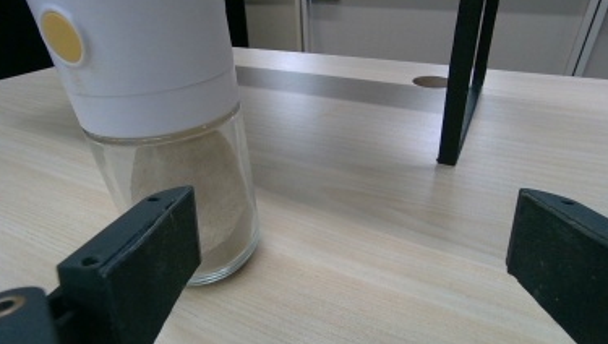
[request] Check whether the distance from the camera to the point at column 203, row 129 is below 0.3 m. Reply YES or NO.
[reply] YES
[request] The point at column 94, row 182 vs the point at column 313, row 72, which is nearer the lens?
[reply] point at column 94, row 182
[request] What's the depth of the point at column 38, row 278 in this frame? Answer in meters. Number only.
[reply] 0.185
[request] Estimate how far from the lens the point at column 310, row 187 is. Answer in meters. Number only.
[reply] 0.249
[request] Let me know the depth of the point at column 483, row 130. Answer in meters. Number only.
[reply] 0.321
